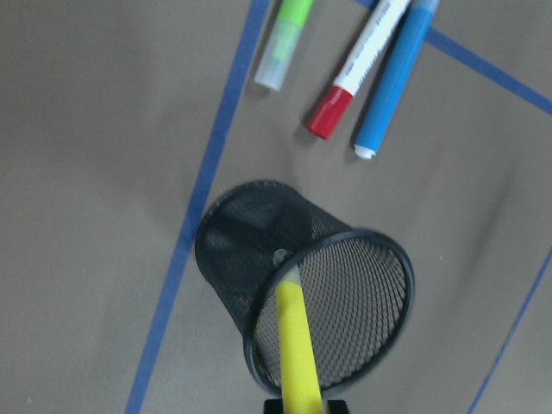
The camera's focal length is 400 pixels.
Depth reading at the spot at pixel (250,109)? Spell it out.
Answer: two hundred thirty-two millimetres
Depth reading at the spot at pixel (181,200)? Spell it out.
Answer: two hundred thirty-two millimetres
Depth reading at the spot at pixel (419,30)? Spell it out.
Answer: two hundred forty-nine millimetres
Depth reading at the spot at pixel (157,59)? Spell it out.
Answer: two hundred two millimetres
